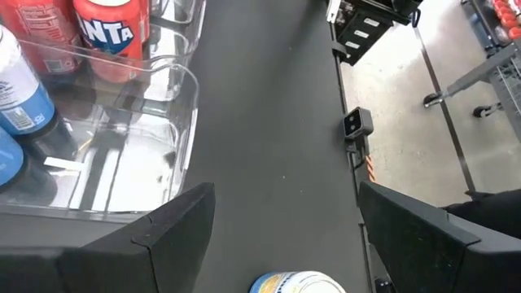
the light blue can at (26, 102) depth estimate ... 10.4 inches
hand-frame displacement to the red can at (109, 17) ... Left 6.9 inches, then up 3.7 inches, then forward 8.5 inches
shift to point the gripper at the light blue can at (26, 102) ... Left 9.9 inches, then up 0.4 inches
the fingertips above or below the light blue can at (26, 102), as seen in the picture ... Below
